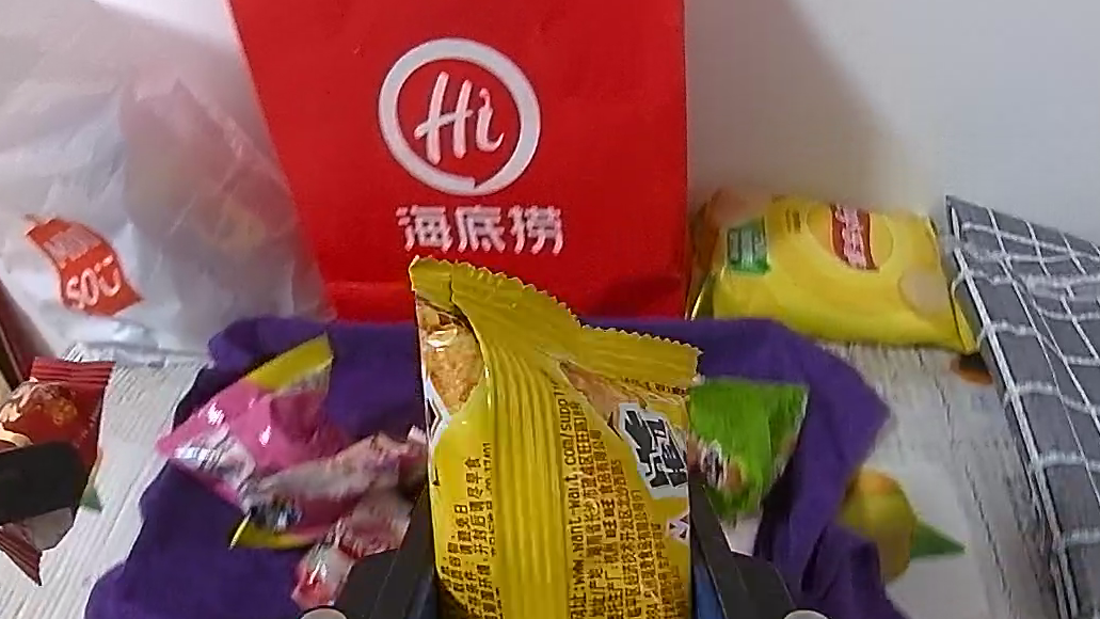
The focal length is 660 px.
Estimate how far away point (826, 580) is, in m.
0.238
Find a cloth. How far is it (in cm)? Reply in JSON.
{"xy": [187, 589], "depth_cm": 26.4}
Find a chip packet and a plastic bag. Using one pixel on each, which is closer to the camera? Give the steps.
Chip packet: pixel (554, 421), depth: about 8.8 cm
Plastic bag: pixel (133, 219), depth: about 32.5 cm
Comparison: 8.8 < 32.5
Closer: chip packet
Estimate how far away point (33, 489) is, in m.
0.126
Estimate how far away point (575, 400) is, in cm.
9.1
